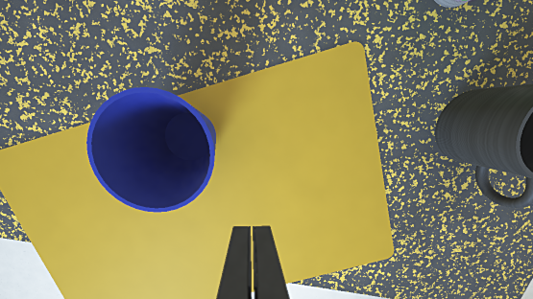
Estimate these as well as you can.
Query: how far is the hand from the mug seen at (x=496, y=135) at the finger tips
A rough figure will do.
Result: about 23 centimeters
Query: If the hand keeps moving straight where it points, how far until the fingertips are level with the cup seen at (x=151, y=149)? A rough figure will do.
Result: about 12 centimeters
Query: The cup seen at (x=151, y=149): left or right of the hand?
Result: left
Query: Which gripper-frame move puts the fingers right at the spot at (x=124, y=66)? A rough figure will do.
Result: left 13 centimeters, then up 11 centimeters, then forward 15 centimeters
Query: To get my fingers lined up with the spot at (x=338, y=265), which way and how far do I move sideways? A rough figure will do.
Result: right 11 centimeters
